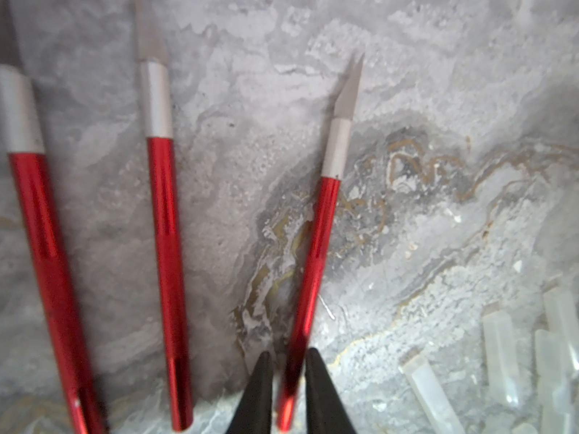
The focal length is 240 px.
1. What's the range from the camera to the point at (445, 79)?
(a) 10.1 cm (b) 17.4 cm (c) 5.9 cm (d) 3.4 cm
a
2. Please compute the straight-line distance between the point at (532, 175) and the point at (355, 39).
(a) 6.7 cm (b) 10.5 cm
b
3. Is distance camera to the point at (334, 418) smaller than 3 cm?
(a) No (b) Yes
a
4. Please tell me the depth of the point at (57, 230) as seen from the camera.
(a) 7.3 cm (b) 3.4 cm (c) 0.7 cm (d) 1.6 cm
a
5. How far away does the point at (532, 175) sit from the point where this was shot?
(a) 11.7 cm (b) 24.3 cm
a
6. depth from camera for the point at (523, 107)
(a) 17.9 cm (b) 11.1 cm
b
